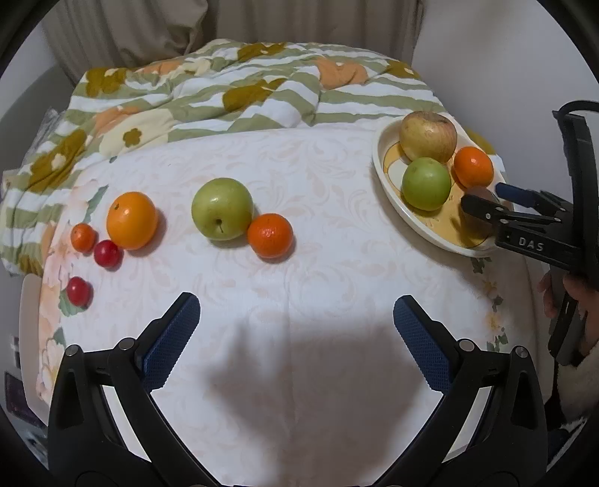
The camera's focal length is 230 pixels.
Measured from the camera, the spot at pixel column 263, row 227 is 7.0 inches away.
Of the spot at pixel column 337, row 176 and the spot at pixel column 345, row 376, the camera is closer to the spot at pixel column 345, row 376.
The distance between the lens and the spot at pixel column 440, row 205 is 7.7 inches.
The estimated depth of the spot at pixel column 274, row 160 from the camera is 10.0 inches.
Looking at the spot at pixel column 280, row 213 and the spot at pixel column 304, row 74, what sits nearer the lens is the spot at pixel column 280, row 213.
The spot at pixel column 304, row 74 and the spot at pixel column 337, row 176 are 22.1 inches apart.
